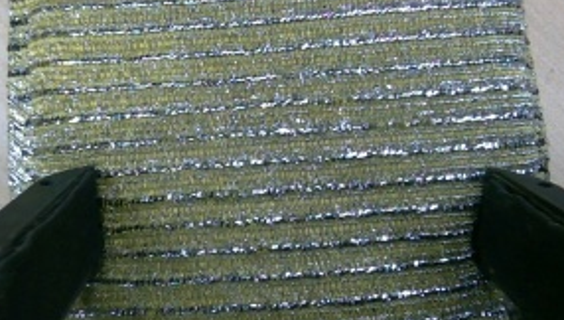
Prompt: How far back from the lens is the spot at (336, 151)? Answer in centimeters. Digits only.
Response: 10.4

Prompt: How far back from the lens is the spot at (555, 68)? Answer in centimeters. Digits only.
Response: 11.9

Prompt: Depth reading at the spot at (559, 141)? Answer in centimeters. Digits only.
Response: 11.8

